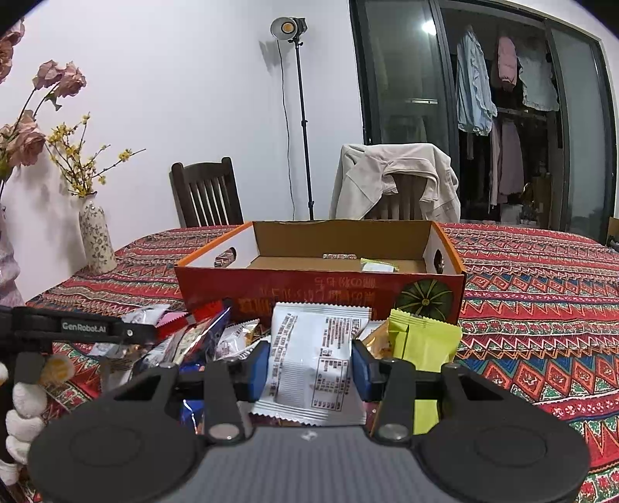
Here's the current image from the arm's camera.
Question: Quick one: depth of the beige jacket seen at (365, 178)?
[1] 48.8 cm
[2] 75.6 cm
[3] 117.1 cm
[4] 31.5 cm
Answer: 3

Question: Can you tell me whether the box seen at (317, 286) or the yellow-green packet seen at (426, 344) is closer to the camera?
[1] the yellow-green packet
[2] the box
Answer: 1

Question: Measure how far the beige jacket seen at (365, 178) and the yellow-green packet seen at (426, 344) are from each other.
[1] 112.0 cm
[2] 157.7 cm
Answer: 1

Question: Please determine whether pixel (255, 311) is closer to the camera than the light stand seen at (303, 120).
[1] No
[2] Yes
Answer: 2

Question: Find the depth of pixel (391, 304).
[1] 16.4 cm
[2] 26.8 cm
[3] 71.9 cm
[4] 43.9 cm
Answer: 2

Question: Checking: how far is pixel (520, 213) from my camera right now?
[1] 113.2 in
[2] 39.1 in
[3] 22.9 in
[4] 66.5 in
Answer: 1

